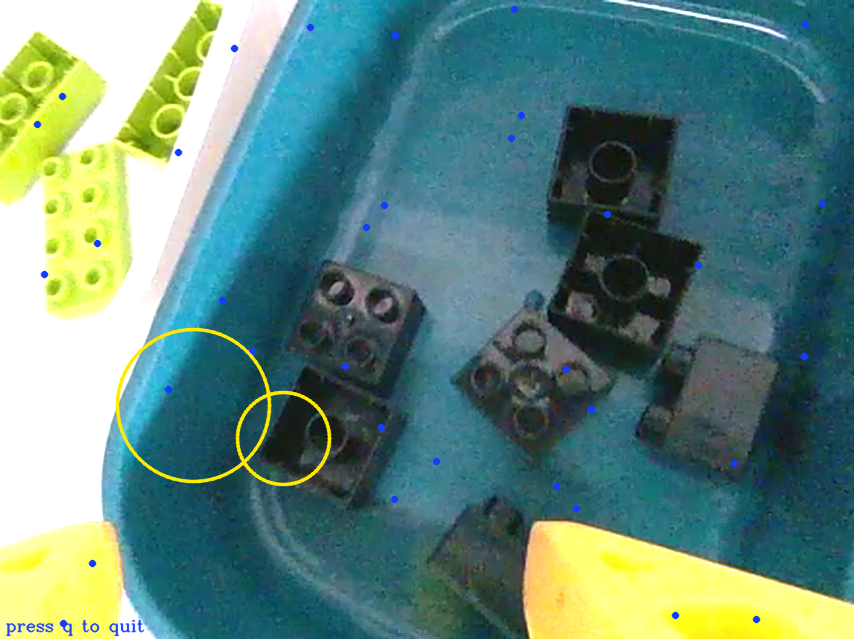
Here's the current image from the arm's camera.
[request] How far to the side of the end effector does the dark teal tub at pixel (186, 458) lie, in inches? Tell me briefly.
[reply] 1.5 in to the left.
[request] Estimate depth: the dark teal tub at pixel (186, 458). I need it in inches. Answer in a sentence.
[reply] I'd say 8.4 in.
